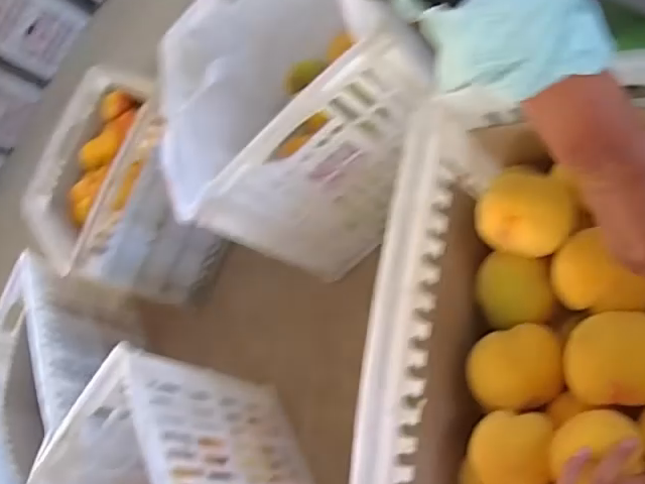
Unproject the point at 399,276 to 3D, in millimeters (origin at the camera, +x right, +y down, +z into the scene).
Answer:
(67, 30, 530)

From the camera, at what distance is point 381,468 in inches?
19.22

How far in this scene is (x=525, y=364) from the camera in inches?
19.93

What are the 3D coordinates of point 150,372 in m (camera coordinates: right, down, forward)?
(-0.245, 0.162, 0.824)

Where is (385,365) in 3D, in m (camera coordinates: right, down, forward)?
(0.052, 0.103, 0.510)

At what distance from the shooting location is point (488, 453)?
48.4cm

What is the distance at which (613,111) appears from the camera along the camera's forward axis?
32.3 centimetres

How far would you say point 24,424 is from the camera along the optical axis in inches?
47.59

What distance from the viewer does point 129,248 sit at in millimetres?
1098

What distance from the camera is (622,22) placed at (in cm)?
50.9

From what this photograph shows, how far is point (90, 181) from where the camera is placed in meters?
1.335

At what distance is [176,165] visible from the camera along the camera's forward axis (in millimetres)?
847
